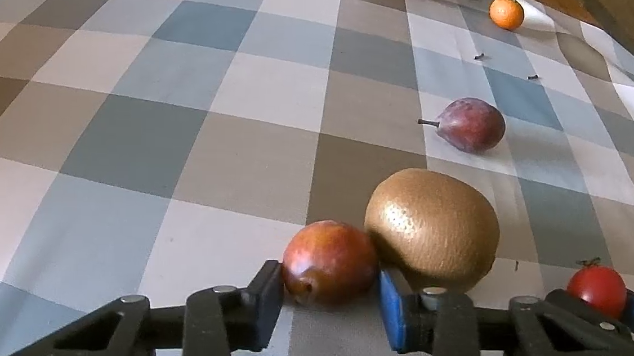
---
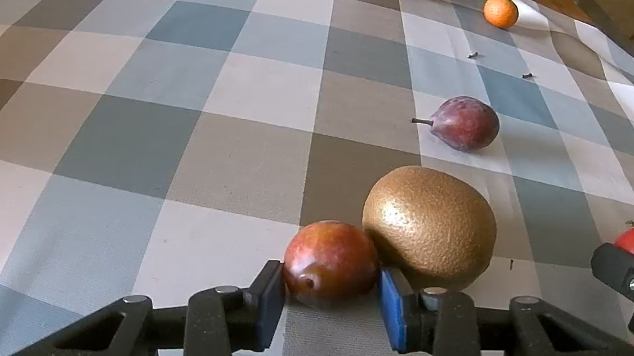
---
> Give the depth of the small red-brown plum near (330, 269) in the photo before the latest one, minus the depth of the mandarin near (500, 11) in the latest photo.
-10.1 in
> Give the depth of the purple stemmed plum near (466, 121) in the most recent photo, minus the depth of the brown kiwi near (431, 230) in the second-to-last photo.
3.2 in
